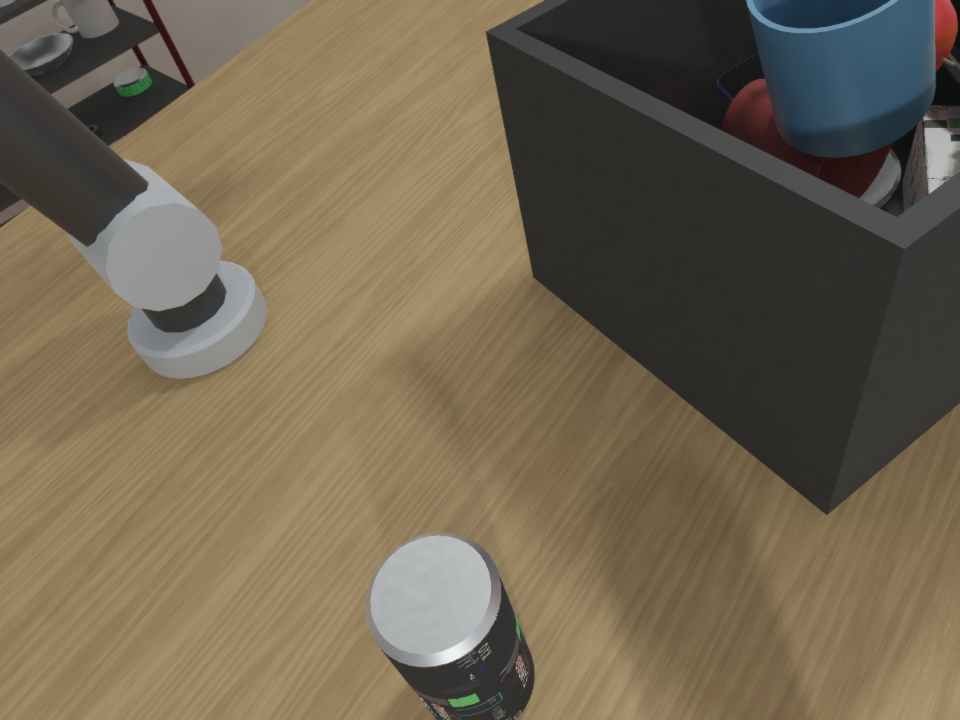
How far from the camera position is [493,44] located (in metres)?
0.50

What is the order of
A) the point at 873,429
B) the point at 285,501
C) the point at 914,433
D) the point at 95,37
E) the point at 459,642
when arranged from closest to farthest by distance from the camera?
1. the point at 459,642
2. the point at 873,429
3. the point at 914,433
4. the point at 285,501
5. the point at 95,37

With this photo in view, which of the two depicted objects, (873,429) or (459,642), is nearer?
(459,642)

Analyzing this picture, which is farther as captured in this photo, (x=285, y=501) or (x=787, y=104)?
(x=285, y=501)

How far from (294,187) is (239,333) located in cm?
23.0

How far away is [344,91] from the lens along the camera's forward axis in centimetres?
93.1

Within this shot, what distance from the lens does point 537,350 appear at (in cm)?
60.9

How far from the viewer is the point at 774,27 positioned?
398 mm

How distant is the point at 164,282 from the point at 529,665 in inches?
15.34

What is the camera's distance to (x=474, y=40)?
3.118 feet

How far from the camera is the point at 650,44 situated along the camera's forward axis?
0.57 m

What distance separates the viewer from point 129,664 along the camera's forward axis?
50.3 cm

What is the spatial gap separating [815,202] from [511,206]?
41.4 cm

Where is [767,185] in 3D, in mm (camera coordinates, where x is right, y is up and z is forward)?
(133, 81, 360)

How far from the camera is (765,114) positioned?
1.665 feet

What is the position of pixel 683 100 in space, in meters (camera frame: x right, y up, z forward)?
(0.163, 0.208, 0.623)

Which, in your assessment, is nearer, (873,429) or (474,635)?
(474,635)

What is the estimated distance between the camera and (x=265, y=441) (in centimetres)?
60.3

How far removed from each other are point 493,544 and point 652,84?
1.192ft

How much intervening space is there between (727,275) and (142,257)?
41.3 cm

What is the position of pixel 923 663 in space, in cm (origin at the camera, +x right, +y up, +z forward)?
(23.7, -16.2, 41.5)

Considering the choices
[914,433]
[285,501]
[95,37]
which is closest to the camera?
[914,433]

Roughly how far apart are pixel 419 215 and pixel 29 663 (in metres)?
0.48
